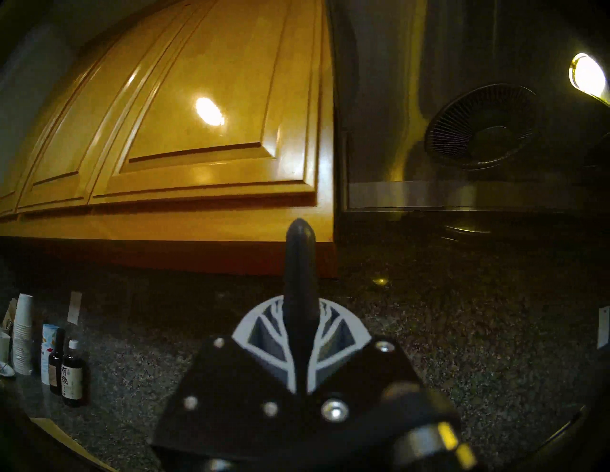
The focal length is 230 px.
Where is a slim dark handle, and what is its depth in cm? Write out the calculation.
Position in the image: (301, 305)
Endpoints: (283, 306), (318, 306)
Span in the image = 318 − 283 = 35 px
True span ≈ 1.6 cm
Distance from the camera = focal length × true span / span in the image = 230 × 1.6 / 35 = 10.5 cm
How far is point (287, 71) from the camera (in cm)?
37.0
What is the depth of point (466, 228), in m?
0.506
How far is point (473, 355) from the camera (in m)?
0.427
